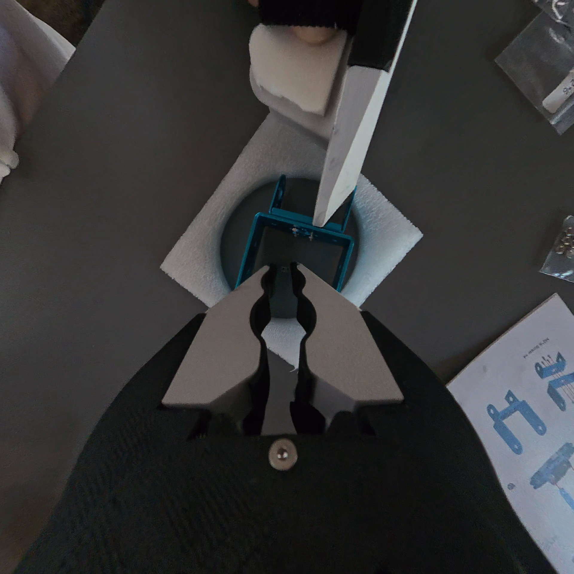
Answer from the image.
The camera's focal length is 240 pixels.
Question: What's the distance between the blue metal bracket assembly at 298,222 and the white foam square at 211,242?
Answer: approx. 61 millimetres

Question: Depth to the white foam square at 211,242, please.
Answer: approx. 159 millimetres

Question: Say the depth of the spot at pixel 554,8.
Answer: approx. 136 millimetres

Question: From the camera's point of view, is the blue metal bracket assembly at 298,222 more than 200 millimetres away? (yes/no)
Answer: no

